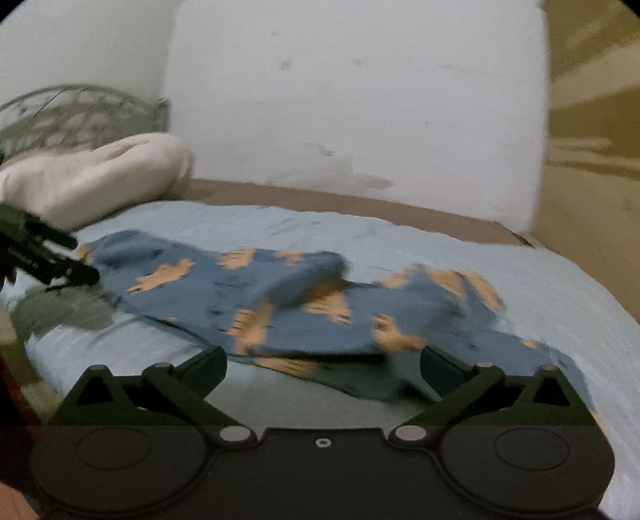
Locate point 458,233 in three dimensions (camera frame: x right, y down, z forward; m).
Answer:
(0.468, -0.140, 0.955)

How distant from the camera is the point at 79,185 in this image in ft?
1.749

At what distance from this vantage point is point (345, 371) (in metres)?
0.204

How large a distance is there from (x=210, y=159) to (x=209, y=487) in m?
1.970

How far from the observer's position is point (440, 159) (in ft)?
4.301

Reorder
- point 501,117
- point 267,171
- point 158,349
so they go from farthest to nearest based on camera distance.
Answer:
point 267,171, point 501,117, point 158,349

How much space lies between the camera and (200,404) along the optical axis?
0.067m

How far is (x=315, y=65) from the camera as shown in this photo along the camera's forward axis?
1.322 metres

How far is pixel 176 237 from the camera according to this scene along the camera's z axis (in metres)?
0.522

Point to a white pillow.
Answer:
[100, 176]

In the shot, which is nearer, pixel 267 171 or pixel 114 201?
pixel 114 201

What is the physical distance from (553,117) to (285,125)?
4.604ft

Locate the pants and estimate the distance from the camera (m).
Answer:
(281,295), 0.286 m

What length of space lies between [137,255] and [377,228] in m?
0.454

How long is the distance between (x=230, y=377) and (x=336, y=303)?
14.7 cm

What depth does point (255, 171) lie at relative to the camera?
5.424 ft

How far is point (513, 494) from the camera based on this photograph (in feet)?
0.104

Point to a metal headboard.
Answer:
(71, 111)

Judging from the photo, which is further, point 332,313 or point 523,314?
point 523,314

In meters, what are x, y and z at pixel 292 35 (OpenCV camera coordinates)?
(-0.172, -1.342, 1.283)
